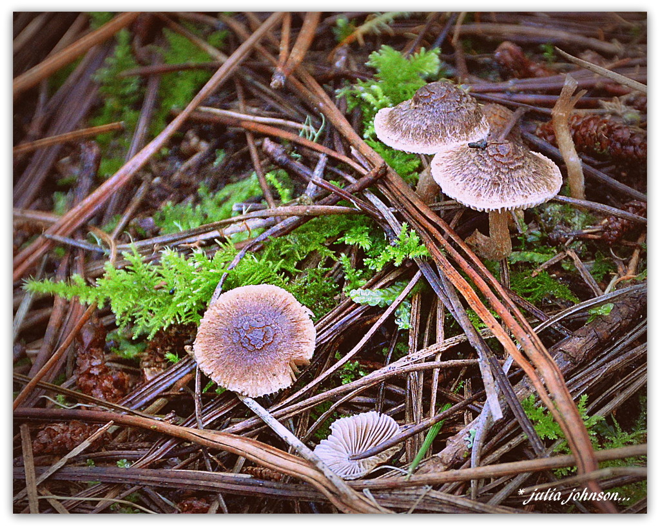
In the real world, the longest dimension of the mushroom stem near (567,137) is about two centimetres.
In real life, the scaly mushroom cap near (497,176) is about two centimetres long.
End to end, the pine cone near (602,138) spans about two centimetres.
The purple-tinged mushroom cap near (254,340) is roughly two centimetres across.
